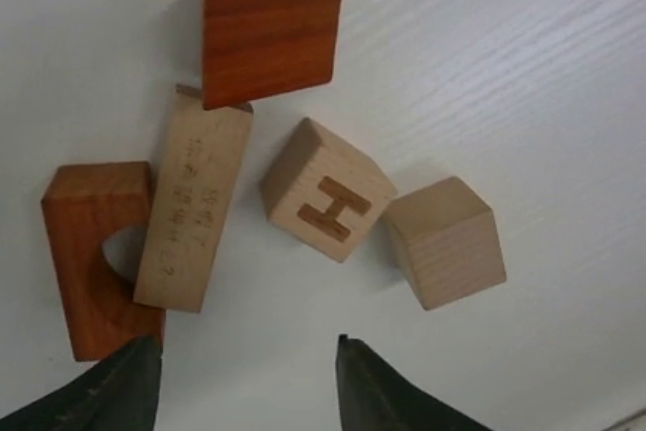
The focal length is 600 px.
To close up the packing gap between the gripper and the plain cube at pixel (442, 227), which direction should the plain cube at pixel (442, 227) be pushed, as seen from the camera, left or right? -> Left.
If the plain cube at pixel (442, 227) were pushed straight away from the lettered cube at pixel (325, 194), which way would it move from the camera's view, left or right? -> Right.
